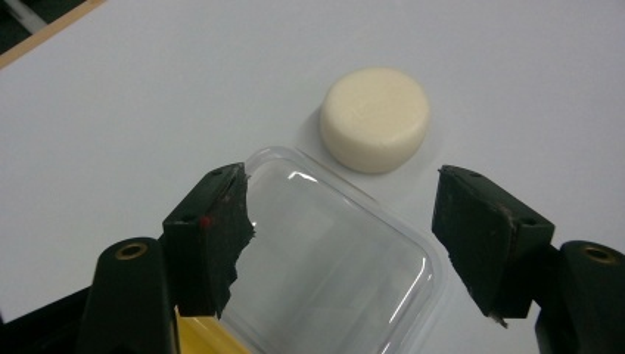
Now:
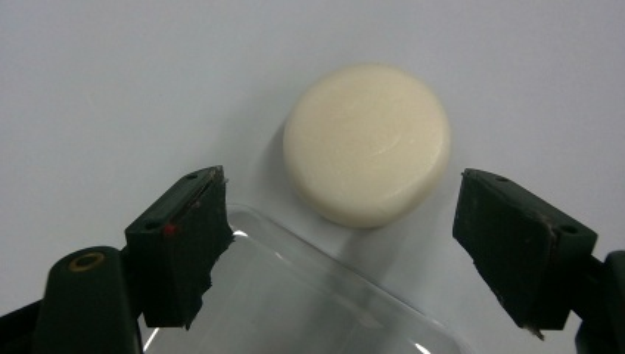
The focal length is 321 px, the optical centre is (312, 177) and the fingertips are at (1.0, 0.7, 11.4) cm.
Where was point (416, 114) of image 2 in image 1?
[408, 96]
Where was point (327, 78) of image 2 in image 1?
[352, 73]
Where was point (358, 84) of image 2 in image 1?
[371, 80]
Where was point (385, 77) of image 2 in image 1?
[389, 75]
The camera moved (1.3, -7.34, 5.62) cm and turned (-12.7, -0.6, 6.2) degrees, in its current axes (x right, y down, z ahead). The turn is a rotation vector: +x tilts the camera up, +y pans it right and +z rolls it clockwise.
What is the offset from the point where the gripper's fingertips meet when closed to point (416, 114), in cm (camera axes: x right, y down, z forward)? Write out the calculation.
Match in image 1: (408, 96)
Lens distortion: small
Corrected for the turn = (408, 96) rotated by (12.7, 0.6, -6.2) degrees = (406, 3)
Parallax in y = 3 − 114 = -111 px
Pixels from centre = 3 − 177 = -174 px
Depth = (focal length × move down − pixels from centre × move ahead) ÷ parallax = (321 × (-7.34) − (-174) × 5.62) ÷ (-111) = (-2356.14 − (-977.88)) ÷ (-111) = -1378.26 ÷ (-111) = 12.4 cm
Right of the camera = (x − centre x) × depth ÷ focal length = (416 − 312) × 12.4 ÷ 321 = 4.0 cm
Down from the camera = (y − centre y) × depth ÷ focal length = (114 − 177) × 12.4 ÷ 321 = -2.4 cm
Offset = (right, down, depth) − fingertips = (4.0, -2.4, 12.4) − (1.0, 0.7, 11.4) = (3.0, -3.1, 1.0) cm
Between the fingers? no
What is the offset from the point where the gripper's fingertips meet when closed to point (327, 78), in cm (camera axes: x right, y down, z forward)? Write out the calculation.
Match in image 1: (352, 73)
Lens distortion: small
Corrected for the turn = (352, 73) rotated by (12.7, 0.6, -6.2) degrees = (343, -18)
Parallax in y = -18 − 78 = -96 px
Pixels from centre = -18 − 177 = -195 px
Depth = (focal length × move down − pixels from centre × move ahead) ÷ parallax = (321 × (-7.34) − (-195) × 5.62) ÷ (-96) = (-2356.14 − (-1095.9)) ÷ (-96) = -1260.24 ÷ (-96) = 13.1 cm
Right of the camera = (x − centre x) × depth ÷ focal length = (327 − 312) × 13.1 ÷ 321 = 0.6 cm
Down from the camera = (y − centre y) × depth ÷ focal length = (78 − 177) × 13.1 ÷ 321 = -4.0 cm
Offset = (right, down, depth) − fingertips = (0.6, -4.0, 13.1) − (1.0, 0.7, 11.4) = (-0.4, -4.7, 1.7) cm
Between the fingers? no
